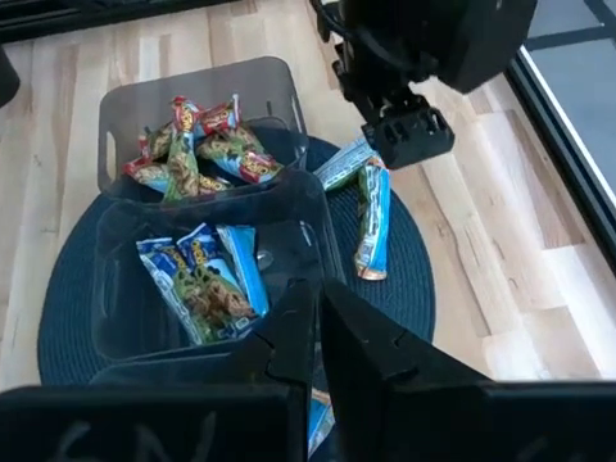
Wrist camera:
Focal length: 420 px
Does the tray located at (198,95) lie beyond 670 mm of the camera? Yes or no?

No.

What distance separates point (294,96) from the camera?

About 420 mm.

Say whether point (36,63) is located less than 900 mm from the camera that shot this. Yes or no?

Yes.

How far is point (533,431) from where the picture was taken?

About 36 mm.

